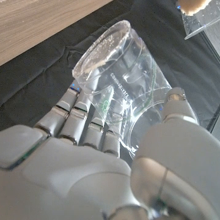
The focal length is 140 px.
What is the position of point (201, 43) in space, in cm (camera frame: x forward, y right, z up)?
(91.4, 58.9, 39.5)

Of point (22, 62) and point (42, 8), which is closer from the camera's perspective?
point (42, 8)

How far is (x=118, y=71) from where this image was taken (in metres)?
0.103

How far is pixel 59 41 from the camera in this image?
1.700 feet

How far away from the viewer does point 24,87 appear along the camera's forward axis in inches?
17.92

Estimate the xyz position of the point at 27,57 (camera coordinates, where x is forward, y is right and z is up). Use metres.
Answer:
(0.475, -0.291, 0.171)

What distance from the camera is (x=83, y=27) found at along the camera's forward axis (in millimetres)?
568

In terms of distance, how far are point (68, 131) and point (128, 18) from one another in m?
0.735

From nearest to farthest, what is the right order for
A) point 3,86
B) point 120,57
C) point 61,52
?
1. point 120,57
2. point 3,86
3. point 61,52

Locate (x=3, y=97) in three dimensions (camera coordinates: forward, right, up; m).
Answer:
(0.429, -0.343, 0.037)

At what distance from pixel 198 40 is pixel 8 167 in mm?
1139

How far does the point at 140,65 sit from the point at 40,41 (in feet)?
1.710

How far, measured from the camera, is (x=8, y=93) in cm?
43.5

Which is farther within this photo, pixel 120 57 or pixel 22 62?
pixel 22 62

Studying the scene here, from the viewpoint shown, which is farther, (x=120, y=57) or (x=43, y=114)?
(x=43, y=114)

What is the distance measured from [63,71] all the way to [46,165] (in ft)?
1.655

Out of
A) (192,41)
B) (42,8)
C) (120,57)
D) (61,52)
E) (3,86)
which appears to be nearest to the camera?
(120,57)

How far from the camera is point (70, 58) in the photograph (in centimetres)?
52.5

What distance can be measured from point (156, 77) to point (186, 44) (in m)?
0.918

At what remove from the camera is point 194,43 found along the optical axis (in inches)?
34.76

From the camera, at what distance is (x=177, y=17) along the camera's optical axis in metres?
0.850

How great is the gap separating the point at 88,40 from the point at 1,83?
349mm

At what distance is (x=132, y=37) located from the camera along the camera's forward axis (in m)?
0.096
